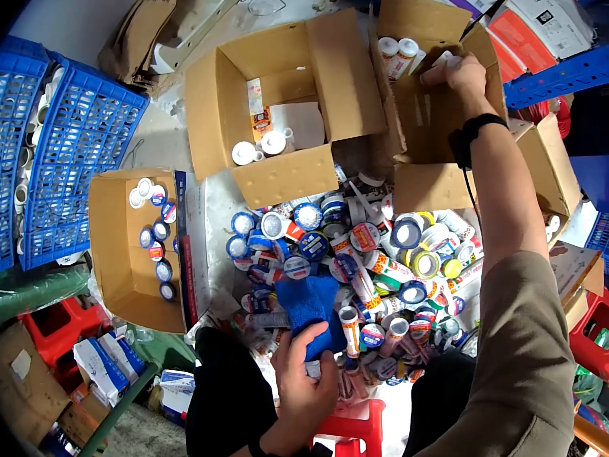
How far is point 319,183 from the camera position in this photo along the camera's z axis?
47.6 centimetres

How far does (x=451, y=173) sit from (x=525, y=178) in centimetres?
23.5

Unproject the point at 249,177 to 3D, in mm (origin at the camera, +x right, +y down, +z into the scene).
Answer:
(-108, -98, 461)

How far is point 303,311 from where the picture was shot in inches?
11.77

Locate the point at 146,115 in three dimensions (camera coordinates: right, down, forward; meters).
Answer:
(-0.582, -0.398, 0.684)

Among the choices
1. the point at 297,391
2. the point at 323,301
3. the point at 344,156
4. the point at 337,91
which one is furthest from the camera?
the point at 344,156

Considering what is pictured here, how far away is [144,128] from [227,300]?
66.7cm

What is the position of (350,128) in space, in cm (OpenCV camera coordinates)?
(7.7, -17.6, 40.2)

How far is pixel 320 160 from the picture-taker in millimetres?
441

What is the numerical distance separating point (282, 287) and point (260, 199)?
20.7cm

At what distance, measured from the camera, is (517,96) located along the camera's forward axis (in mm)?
391

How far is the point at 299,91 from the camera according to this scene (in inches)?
24.37

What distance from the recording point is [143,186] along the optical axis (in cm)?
68.1

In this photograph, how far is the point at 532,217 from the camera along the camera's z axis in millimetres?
178

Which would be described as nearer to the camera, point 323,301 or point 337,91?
point 323,301

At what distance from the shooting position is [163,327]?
30.71 inches

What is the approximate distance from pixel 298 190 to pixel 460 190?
1.095 feet

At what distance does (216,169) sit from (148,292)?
0.61 metres

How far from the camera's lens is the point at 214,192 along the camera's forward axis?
2.326 ft

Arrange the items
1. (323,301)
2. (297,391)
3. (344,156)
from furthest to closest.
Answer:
(344,156) → (323,301) → (297,391)

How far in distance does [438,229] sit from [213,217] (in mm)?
635

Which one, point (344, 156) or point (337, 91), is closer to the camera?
point (337, 91)
